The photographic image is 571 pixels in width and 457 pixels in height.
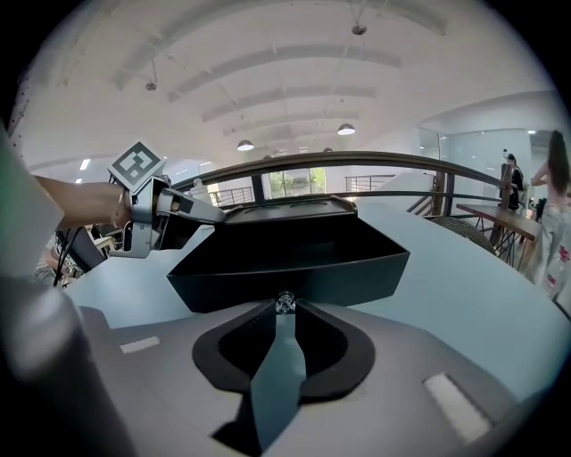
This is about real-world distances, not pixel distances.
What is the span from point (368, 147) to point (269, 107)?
3.877 m

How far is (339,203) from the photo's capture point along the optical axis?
263mm

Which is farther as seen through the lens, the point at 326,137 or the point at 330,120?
the point at 326,137

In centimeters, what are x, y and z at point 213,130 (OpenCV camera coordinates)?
(-267.8, -384.2, 406.5)

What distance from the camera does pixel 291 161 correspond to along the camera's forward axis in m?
0.688

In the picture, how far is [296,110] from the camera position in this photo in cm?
379.9

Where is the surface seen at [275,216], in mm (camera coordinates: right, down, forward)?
(-16, -27, 235)

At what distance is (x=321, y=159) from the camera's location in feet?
2.187

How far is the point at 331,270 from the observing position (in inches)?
5.11

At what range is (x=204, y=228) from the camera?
516mm

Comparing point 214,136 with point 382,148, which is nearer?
point 382,148

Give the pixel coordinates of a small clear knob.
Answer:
(285,303)

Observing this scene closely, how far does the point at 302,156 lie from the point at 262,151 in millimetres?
6878

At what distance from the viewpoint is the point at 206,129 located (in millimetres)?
3797

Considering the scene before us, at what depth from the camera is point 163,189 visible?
152mm

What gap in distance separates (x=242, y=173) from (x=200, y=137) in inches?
205.33

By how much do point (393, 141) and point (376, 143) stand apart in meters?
0.911

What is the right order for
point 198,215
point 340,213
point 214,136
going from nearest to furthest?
point 198,215 < point 340,213 < point 214,136
